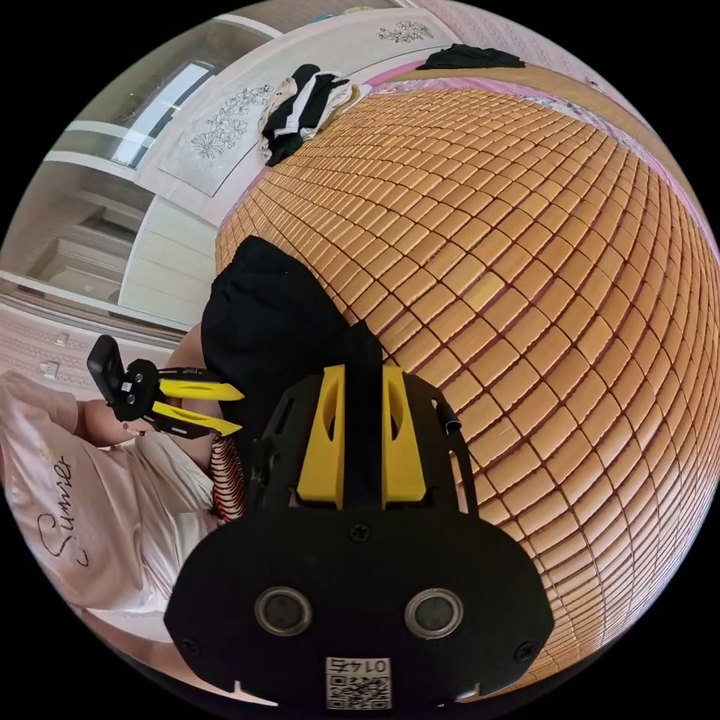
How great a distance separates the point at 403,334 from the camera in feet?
0.61

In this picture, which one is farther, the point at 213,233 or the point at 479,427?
the point at 213,233

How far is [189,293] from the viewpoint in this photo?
40.60 inches

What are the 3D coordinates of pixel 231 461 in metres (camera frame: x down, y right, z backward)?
(0.209, -0.293, -0.394)

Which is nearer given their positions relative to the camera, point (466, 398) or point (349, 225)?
point (466, 398)

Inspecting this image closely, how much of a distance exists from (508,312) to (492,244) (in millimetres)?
70

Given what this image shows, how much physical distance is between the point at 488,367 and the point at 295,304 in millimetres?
208

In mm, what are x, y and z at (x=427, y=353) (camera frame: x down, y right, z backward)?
(-12, 56, -174)

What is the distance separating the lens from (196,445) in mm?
358

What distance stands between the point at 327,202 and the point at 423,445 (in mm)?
379

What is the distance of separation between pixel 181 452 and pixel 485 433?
1.707ft

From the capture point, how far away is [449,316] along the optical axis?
0.17m

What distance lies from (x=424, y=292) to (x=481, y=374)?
0.09 meters

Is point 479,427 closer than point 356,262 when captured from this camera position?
Yes

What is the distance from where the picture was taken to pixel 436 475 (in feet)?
0.21

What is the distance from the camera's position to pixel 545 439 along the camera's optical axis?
0.12m

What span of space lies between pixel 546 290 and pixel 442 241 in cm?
10.8

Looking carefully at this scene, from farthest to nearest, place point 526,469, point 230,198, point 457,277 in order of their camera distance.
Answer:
point 230,198
point 457,277
point 526,469

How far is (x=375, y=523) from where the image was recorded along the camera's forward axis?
0.05m

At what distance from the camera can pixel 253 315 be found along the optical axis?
245mm

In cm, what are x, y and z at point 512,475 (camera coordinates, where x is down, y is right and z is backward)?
(8.1, 11.4, -12.5)

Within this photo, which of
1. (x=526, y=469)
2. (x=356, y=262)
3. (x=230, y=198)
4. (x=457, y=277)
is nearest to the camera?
(x=526, y=469)

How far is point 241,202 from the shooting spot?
61.9cm
